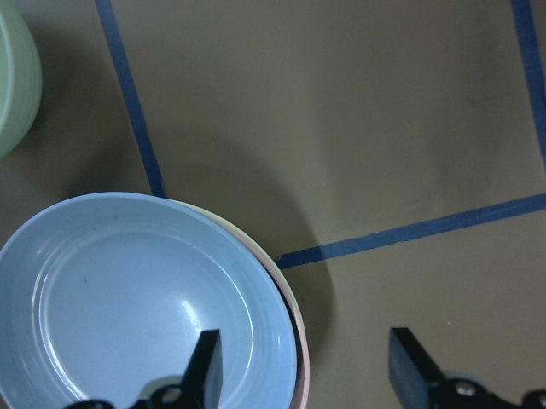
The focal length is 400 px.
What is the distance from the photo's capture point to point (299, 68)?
24.5cm

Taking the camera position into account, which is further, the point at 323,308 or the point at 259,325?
the point at 323,308

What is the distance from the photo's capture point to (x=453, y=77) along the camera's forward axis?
234mm

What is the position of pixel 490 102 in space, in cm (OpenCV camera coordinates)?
(12.8, -6.1, 23.4)

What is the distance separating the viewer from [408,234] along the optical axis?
252 mm

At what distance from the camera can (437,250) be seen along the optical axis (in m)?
0.251

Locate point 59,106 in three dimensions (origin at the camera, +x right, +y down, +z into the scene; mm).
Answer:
(-145, -68, 267)

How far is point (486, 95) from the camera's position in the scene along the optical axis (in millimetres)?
233

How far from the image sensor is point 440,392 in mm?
109

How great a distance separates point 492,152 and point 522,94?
0.121 ft

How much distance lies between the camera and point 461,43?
23.1cm

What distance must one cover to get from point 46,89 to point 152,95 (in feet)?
0.243

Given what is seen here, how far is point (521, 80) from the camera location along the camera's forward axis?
0.754ft

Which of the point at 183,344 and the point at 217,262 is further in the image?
the point at 183,344

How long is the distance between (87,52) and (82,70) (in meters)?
0.012

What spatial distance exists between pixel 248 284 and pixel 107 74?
16.5 cm

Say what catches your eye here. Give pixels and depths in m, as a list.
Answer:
- blue plate (128, 307): 0.272 m
